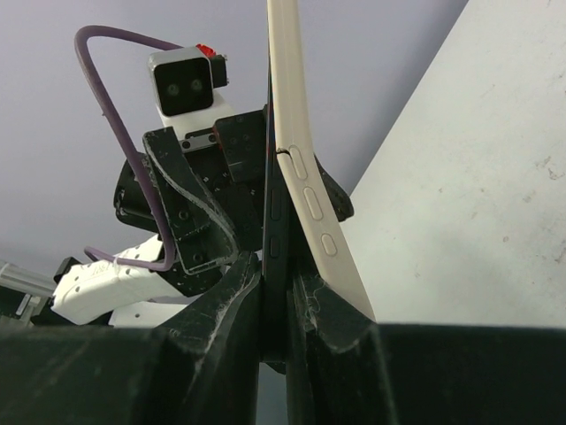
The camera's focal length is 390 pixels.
I need to know: is the spot at pixel (21,181) over 1000 mm from the camera? Nope.
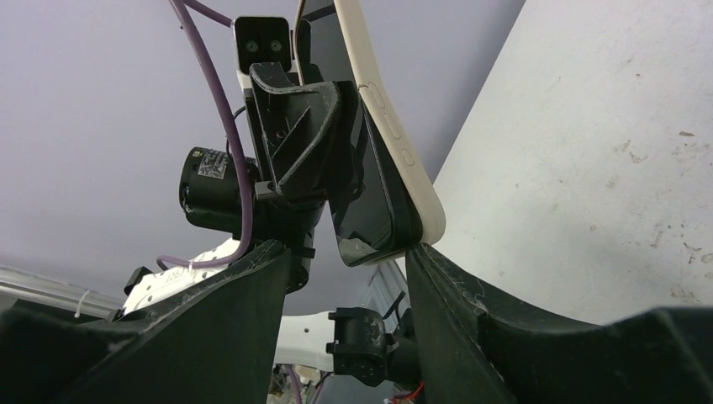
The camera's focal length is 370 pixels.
I need to know: is the spot at pixel (56,32) over 400 mm from the camera? Yep.
